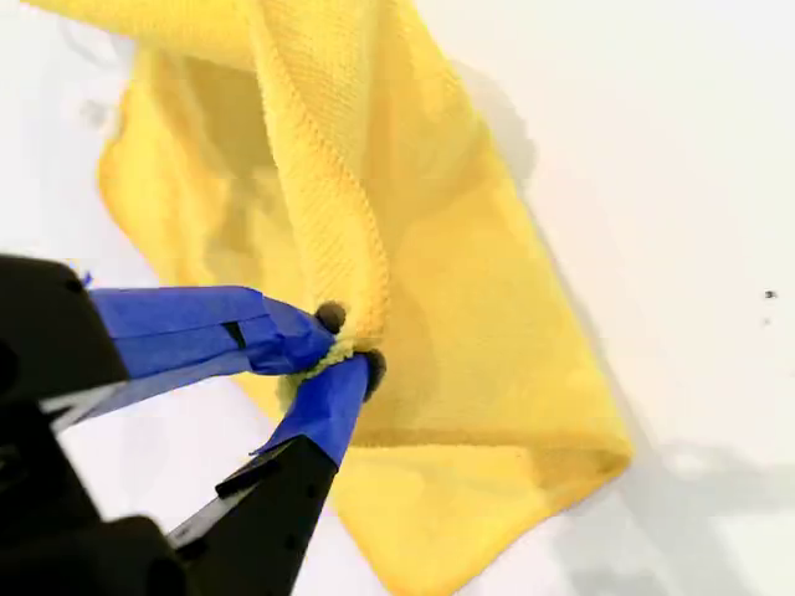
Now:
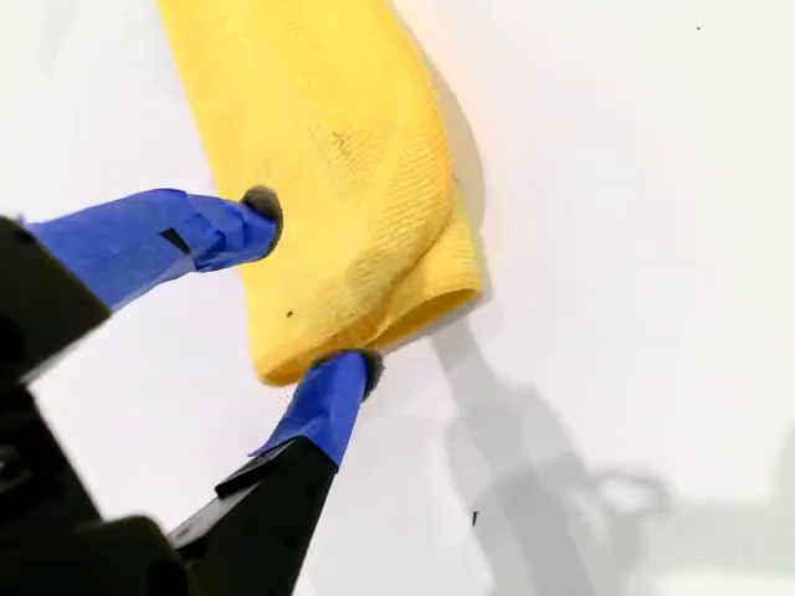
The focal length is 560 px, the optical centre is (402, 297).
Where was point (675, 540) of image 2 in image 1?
out of view
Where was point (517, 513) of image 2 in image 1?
out of view
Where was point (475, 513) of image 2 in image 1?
out of view
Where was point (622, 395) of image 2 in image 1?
out of view
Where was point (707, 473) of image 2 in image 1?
out of view
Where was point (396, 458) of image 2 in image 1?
out of view
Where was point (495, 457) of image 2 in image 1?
out of view
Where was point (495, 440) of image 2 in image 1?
out of view
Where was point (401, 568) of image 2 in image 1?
out of view
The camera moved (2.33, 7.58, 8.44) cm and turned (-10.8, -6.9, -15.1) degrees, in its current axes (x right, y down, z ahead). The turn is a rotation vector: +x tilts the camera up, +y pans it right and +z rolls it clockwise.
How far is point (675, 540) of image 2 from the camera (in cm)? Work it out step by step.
In image 1: out of view, so can't triangulate
Estimated depth ≈ 15.6 cm
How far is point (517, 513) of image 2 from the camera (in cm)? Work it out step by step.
In image 1: out of view, so can't triangulate
Estimated depth ≈ 18.1 cm
